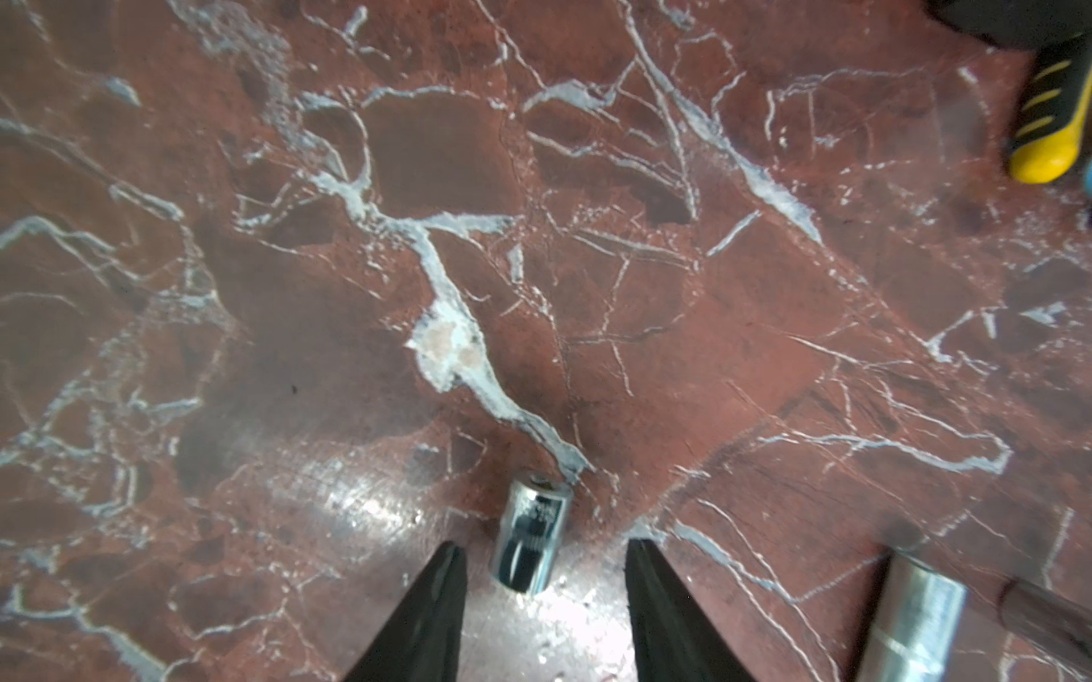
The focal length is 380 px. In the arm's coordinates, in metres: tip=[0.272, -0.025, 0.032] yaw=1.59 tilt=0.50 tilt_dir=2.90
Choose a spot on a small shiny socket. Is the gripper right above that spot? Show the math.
Small shiny socket: at (532, 535)
Spot straight below the gripper: (540, 541)
Error right in the picture ≈ -0.002 m
Error up in the picture ≈ 0.002 m
Picture right, in the arm's axes = (cos(yaw), sin(yaw)) = (cos(1.59), sin(1.59)) = (-0.019, 1.000)
Picture up, in the arm's axes = (-sin(yaw), cos(yaw)) = (-1.000, -0.019)
Move = error right × picture right + error up × picture up = -0.002 × (-0.019, 1.000) + 0.002 × (-1.000, -0.019) = (-0.002, -0.002) m
New position = tip + move = (0.272, -0.025) + (-0.002, -0.002) = (0.270, -0.027) m
Distance to move = √((-0.002)² + (-0.002)²) = 0.003 m
Lined up (within 0.02 m)? 0.003 < 0.02, so yes
